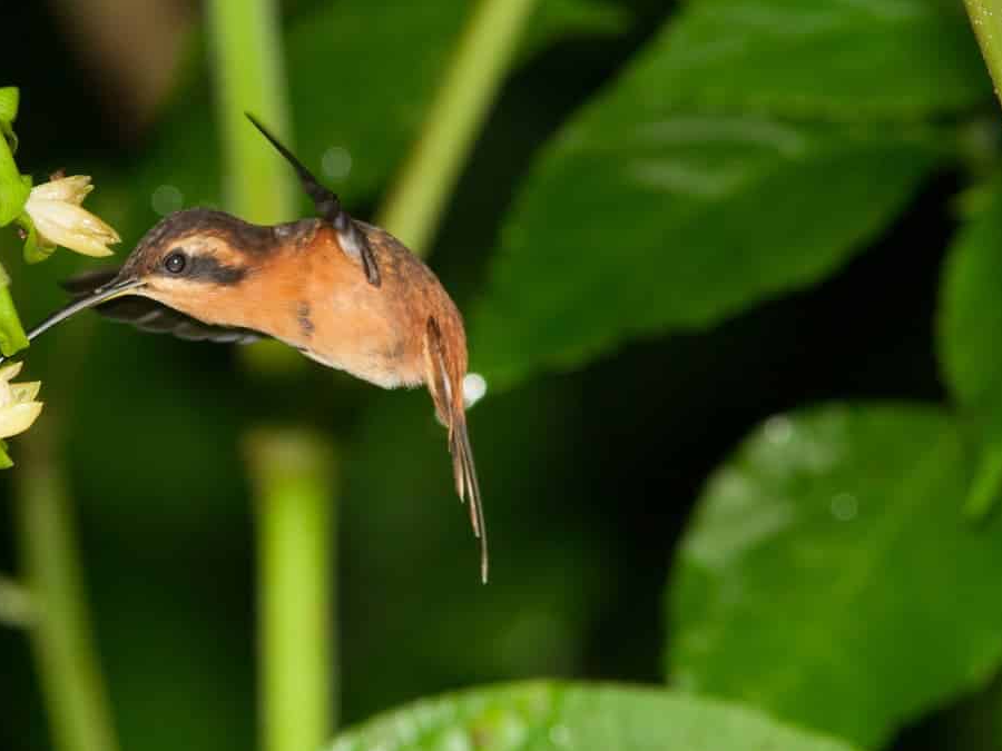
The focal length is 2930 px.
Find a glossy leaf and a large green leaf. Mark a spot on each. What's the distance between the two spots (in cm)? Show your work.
Glossy leaf: pixel (680, 225), depth ≈ 51.0 cm
Large green leaf: pixel (738, 148), depth ≈ 52.7 cm
Difference in the image plane ≈ 1.9 cm
Depth difference = 52.7 - 51.0 = 1.7 cm
Total distance = √(difference in the image plane² + depth difference²) = √(1.9² + 1.7²) = 2.5 cm
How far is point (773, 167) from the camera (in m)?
0.523
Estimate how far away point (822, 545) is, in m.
0.520
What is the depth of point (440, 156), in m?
0.501
